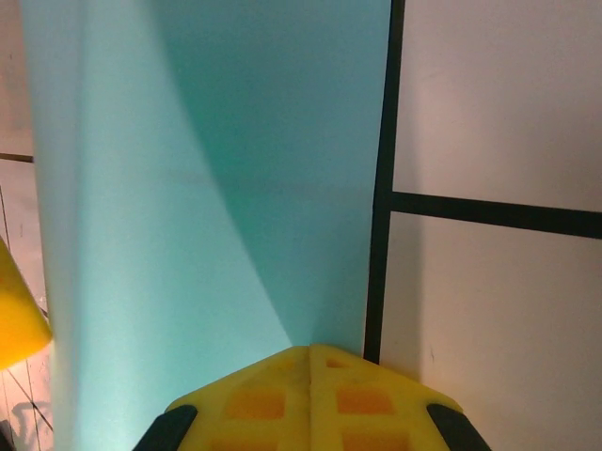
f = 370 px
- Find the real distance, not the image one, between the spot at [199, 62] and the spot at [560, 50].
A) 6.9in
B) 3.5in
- B)
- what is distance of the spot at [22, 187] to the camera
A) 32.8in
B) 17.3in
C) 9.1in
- C)
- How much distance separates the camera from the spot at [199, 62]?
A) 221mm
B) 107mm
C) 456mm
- B)
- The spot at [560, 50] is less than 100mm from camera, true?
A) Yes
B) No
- A)
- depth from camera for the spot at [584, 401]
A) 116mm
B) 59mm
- B)
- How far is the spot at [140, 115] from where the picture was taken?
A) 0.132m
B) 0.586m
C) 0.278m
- A)
